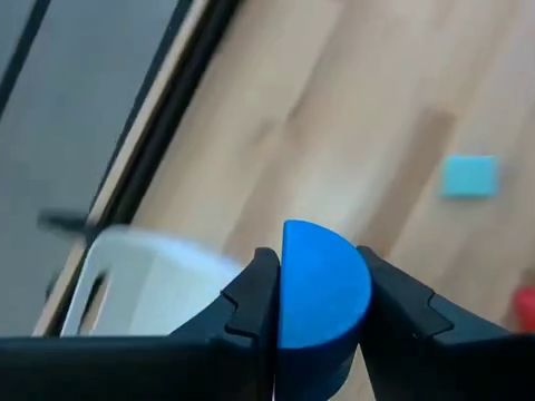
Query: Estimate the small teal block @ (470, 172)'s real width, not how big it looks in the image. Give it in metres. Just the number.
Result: 0.039
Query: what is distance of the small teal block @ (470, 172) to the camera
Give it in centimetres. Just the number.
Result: 27.2
